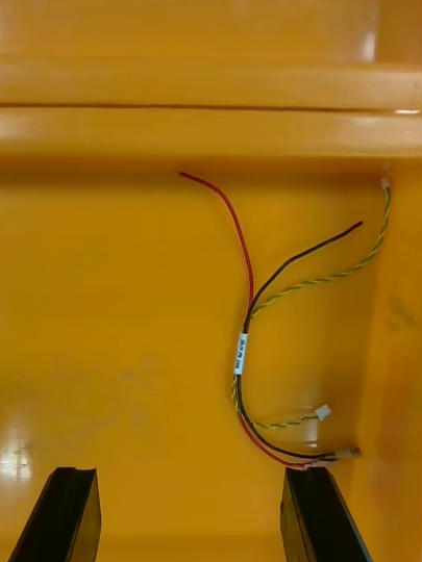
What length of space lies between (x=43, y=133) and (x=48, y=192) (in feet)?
0.232

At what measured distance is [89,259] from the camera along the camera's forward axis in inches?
8.37

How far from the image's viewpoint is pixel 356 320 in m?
0.236

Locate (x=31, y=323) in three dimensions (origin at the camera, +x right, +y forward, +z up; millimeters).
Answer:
(-97, 218, -23)

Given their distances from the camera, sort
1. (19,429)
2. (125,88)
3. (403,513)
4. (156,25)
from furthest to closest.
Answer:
(19,429) → (403,513) → (156,25) → (125,88)

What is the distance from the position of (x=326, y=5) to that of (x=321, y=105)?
87 mm

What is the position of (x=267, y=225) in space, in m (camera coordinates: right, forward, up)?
(0.029, 0.218, 0.029)

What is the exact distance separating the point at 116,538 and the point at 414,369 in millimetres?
207

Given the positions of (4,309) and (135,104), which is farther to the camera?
(4,309)

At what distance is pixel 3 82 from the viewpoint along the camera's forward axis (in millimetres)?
132

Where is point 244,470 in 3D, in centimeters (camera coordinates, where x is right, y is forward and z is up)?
(2.0, 25.3, -11.7)

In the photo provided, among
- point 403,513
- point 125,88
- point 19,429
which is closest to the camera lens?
point 125,88

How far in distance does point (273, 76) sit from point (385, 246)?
0.403 ft

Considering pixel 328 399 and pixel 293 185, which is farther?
pixel 328 399

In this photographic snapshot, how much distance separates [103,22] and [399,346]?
0.696ft

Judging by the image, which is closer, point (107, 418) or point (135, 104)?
point (135, 104)

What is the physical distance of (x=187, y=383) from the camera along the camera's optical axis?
0.772ft

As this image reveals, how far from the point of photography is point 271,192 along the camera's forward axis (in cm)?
21.4

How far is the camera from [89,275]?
0.704 ft

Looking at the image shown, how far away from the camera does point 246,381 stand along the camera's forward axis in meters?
0.239

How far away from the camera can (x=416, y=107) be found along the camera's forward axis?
0.145m

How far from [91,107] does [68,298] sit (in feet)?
0.364

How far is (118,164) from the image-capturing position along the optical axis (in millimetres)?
166
